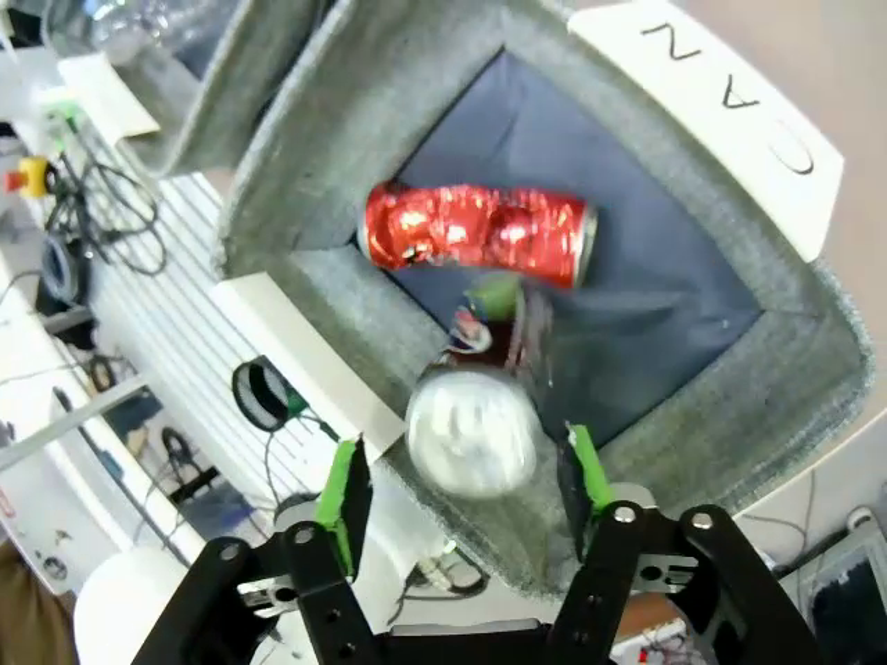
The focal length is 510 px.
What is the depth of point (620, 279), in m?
0.278
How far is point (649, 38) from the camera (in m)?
0.168
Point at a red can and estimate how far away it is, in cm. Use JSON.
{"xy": [477, 232], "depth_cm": 25.9}
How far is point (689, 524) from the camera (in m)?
0.095
